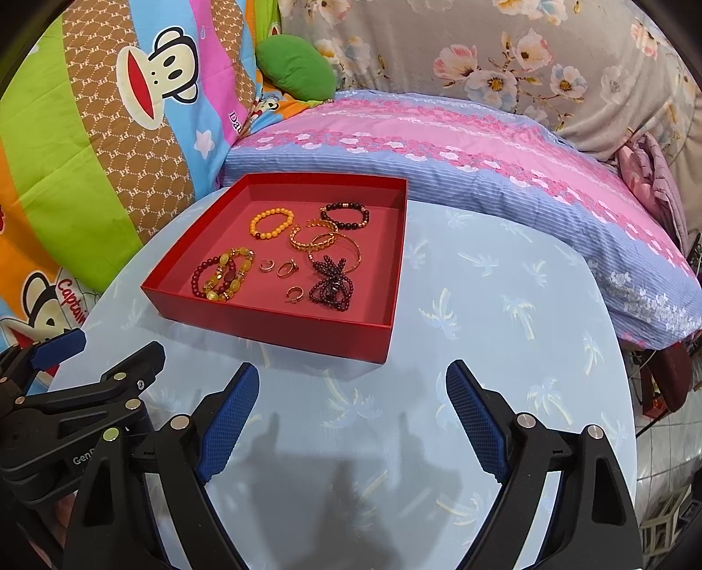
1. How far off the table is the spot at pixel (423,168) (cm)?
about 2.9 cm
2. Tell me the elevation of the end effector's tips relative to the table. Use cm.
about 7.2 cm
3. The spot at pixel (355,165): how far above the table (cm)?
about 2.0 cm
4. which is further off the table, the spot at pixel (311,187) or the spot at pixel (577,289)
the spot at pixel (311,187)
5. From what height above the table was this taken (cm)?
about 19.3 cm
